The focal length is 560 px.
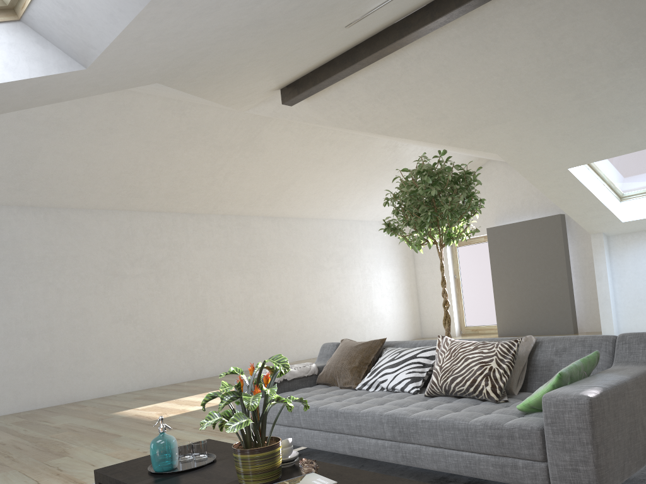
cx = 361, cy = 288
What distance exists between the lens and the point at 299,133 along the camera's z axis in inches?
331

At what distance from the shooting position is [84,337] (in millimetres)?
8059

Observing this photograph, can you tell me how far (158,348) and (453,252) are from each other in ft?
22.5

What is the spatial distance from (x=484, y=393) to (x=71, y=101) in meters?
5.82

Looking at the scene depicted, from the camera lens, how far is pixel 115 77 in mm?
3613

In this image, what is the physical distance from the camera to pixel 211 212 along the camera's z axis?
9606 millimetres

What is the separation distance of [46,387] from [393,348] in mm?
6054

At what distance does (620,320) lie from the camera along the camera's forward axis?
9207 millimetres

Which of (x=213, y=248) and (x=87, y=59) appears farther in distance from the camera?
(x=213, y=248)

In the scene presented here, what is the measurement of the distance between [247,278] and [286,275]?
88 centimetres

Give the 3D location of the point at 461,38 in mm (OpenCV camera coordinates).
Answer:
(994, -2491, 5580)

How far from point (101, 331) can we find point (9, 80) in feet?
19.4

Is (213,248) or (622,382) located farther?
(213,248)

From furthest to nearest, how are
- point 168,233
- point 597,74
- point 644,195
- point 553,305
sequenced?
1. point 553,305
2. point 168,233
3. point 644,195
4. point 597,74

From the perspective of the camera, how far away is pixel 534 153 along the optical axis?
7.31 metres

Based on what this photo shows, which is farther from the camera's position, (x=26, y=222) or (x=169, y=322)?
(x=169, y=322)

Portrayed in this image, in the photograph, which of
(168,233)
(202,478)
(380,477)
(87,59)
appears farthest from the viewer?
(168,233)

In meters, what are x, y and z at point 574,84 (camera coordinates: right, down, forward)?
(2.25, -2.17, 5.93)

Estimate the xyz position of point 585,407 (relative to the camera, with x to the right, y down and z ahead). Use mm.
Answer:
(850, 452, 2124)

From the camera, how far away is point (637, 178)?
8.16m

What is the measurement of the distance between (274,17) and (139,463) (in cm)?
284

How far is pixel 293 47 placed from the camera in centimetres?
477

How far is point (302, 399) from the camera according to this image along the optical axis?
224cm
